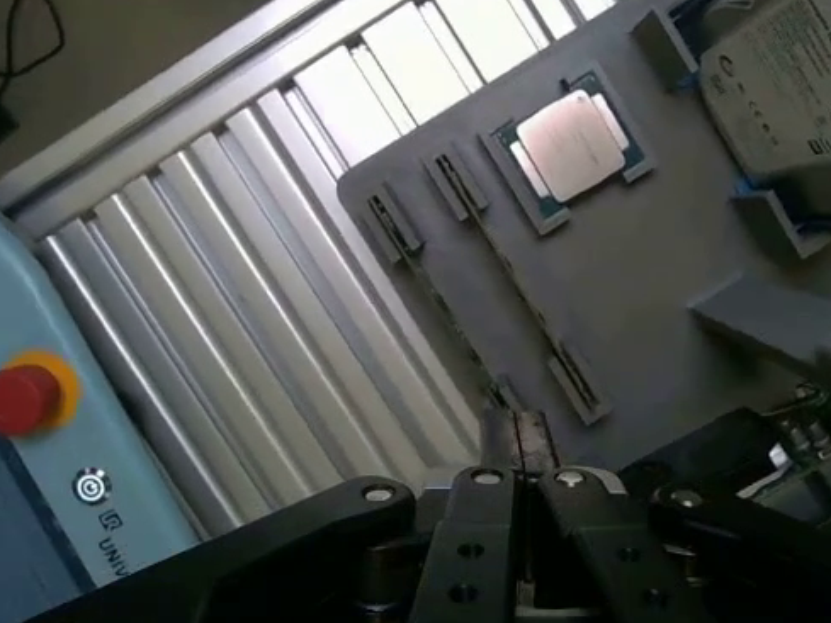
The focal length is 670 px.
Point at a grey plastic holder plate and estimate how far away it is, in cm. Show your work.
Pixel: (610, 269)
Edge pixels: (444, 356), (739, 174)
Span in the image = sqrt((739 - 444)^2 + (356 - 174)^2) = 347 px
Actual span: about 16.9 cm
Distance from the camera = focal length * actual span / span in the image = 670 * 16.9 / 347 = 32.6 cm
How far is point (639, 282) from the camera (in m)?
0.33
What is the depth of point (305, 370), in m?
0.34
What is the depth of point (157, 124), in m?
0.34
